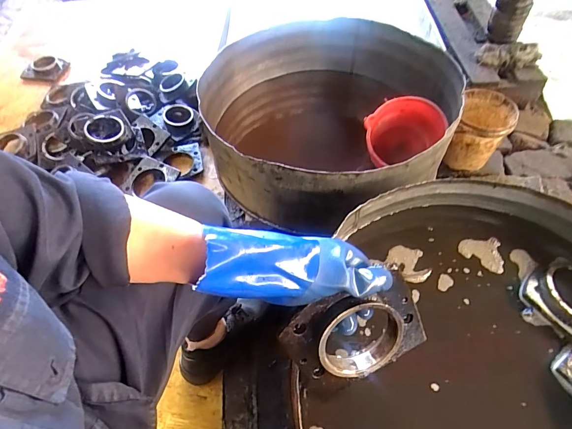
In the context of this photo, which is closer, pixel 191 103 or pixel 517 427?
pixel 517 427

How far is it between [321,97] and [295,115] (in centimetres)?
10.2

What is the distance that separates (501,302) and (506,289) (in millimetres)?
26

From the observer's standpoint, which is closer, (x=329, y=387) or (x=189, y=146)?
(x=329, y=387)

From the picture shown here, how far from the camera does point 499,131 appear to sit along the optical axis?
87.7cm

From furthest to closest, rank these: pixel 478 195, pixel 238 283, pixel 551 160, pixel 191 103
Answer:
1. pixel 191 103
2. pixel 551 160
3. pixel 478 195
4. pixel 238 283

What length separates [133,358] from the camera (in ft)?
1.245

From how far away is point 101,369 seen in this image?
372 mm

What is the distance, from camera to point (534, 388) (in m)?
0.470

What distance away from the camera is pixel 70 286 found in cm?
33.1

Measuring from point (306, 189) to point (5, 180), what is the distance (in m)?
0.452

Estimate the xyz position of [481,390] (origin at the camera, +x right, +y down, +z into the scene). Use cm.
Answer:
(26.4, 23.8, 46.8)

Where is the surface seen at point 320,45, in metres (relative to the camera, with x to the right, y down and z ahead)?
(0.094, -0.457, 0.937)

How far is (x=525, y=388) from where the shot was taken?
46.9 cm

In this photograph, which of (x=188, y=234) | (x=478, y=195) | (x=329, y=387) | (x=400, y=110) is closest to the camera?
(x=188, y=234)

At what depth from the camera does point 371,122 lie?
2.607 ft

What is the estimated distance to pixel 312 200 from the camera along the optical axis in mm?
655

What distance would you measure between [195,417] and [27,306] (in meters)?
0.604

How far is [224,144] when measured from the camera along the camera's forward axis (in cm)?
64.8

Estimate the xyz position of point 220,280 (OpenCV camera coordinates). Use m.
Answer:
(-0.059, 0.059, 0.313)

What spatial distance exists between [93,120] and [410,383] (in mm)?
1155

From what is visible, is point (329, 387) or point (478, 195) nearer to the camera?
point (329, 387)

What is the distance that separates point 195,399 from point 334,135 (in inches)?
33.71
